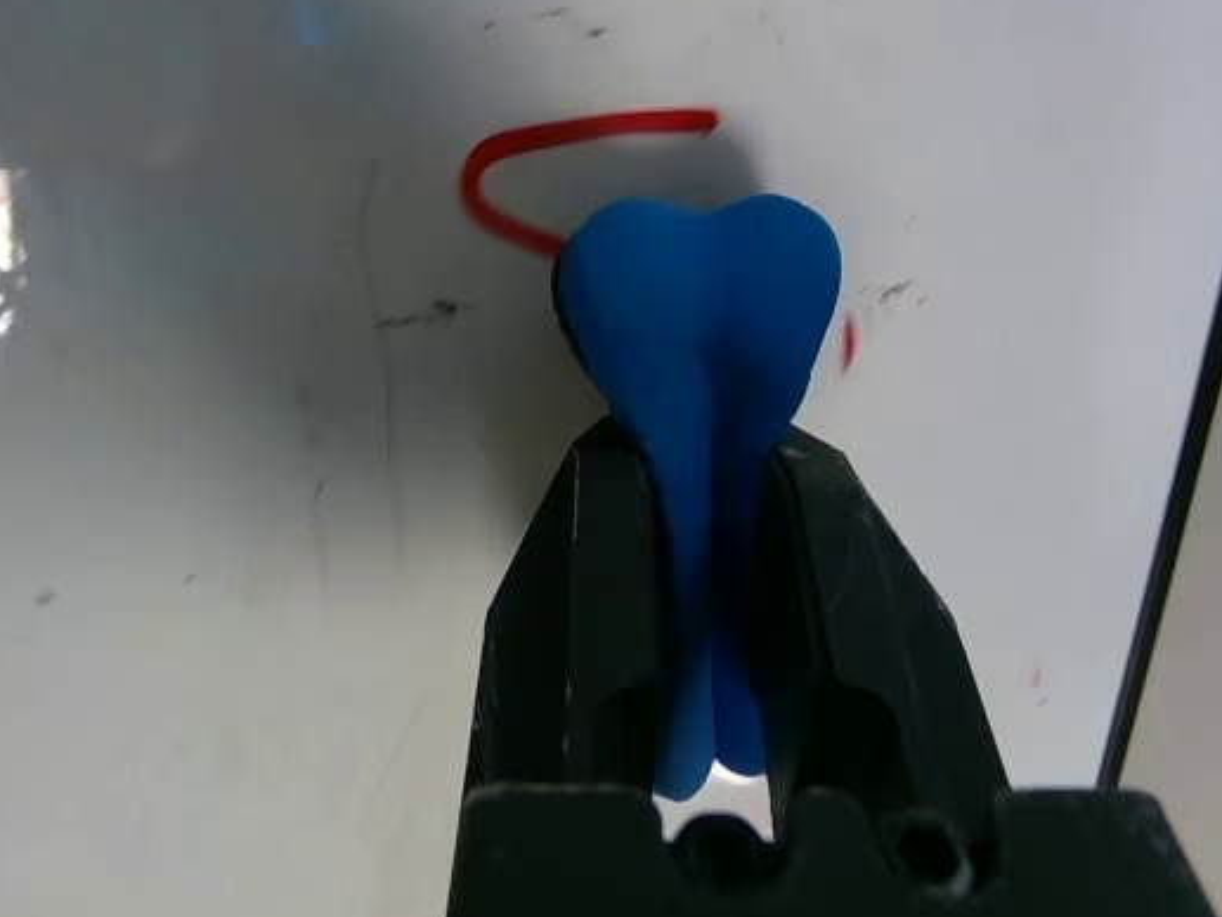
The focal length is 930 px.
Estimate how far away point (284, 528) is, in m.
0.13
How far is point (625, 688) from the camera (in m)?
0.08
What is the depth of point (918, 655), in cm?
8.2
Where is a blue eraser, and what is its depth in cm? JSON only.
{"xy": [698, 324], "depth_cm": 10.8}
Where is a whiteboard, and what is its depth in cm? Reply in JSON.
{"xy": [164, 528], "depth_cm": 12.9}
